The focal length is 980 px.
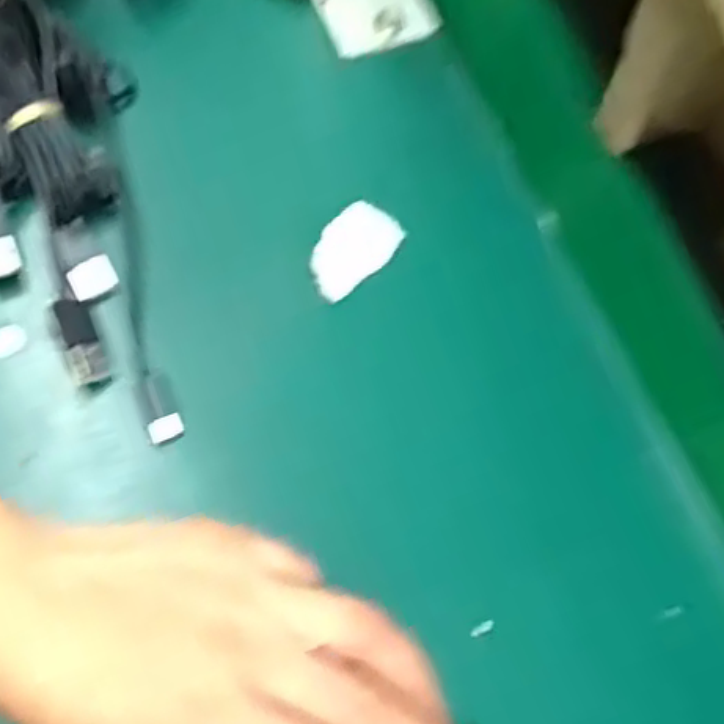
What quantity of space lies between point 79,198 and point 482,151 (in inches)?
6.48

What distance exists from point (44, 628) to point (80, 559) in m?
0.023

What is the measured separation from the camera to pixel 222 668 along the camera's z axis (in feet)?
0.862

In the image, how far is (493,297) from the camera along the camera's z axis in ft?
1.328

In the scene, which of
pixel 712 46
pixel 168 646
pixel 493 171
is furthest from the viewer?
pixel 493 171

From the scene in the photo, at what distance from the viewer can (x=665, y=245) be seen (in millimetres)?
431

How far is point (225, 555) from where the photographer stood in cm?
28.5

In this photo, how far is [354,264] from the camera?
36.7 cm

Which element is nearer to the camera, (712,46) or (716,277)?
(712,46)

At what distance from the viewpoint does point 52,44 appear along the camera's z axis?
1.175 ft

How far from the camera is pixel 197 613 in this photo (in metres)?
0.271

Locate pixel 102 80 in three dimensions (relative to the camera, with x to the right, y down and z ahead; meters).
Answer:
(-0.098, -0.105, 0.362)

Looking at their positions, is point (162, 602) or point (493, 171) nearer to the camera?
point (162, 602)

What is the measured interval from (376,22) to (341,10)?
0.051 feet

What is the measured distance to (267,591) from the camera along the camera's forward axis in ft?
0.919

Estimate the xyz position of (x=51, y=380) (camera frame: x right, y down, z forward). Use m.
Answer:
(-0.110, 0.007, 0.334)

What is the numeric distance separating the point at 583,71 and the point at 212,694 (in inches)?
12.12

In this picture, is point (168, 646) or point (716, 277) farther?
point (716, 277)

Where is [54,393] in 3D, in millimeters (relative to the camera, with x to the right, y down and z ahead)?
(-109, 11, 332)

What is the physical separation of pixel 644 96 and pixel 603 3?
8.1 cm

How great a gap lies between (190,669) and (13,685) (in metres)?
0.050

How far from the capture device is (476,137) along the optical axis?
1.355 feet

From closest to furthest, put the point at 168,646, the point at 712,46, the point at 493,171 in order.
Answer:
the point at 168,646 → the point at 712,46 → the point at 493,171
